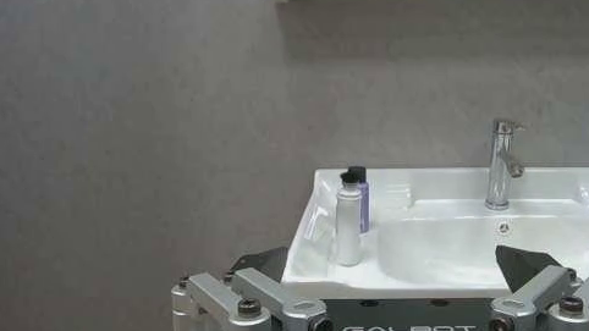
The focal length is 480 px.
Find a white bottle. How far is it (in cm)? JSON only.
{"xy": [348, 196], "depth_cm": 74.3}
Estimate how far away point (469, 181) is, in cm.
107.5
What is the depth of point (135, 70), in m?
1.047
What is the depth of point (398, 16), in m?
1.019
